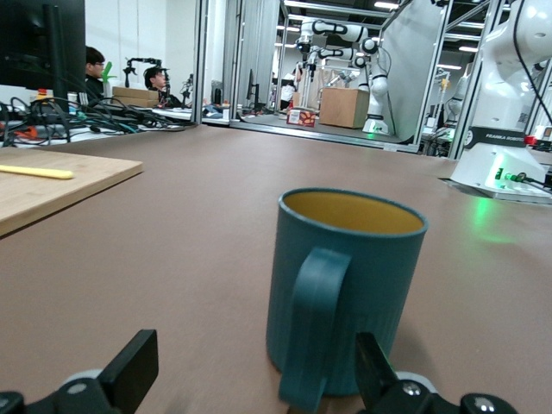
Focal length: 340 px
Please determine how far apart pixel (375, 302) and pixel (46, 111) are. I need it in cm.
Somewhere around 101.4 cm.
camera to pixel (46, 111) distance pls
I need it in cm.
The camera is 86.9 cm from pixel (46, 111).
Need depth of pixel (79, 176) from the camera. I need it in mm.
Roughly 461 mm.
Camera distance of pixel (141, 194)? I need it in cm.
Around 47.3 cm.
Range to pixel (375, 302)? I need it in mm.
Somewhere near 157 mm.
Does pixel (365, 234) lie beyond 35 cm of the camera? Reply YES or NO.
NO
